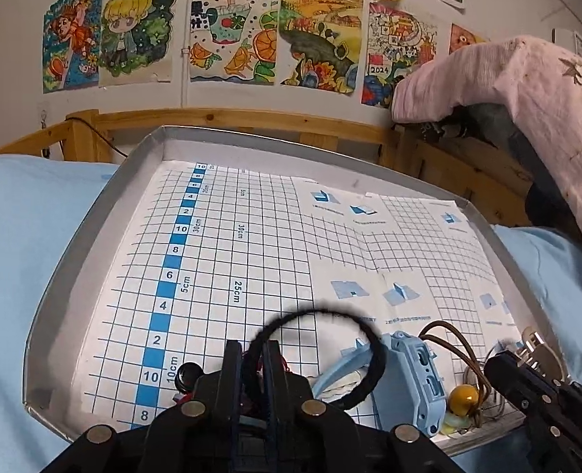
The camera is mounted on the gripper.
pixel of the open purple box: Not found.
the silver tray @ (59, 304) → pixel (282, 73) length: 0.92 m.
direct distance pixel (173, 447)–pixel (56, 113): 1.18 m.
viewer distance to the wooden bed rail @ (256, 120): 0.86 m.
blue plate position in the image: No blue plate in this image.
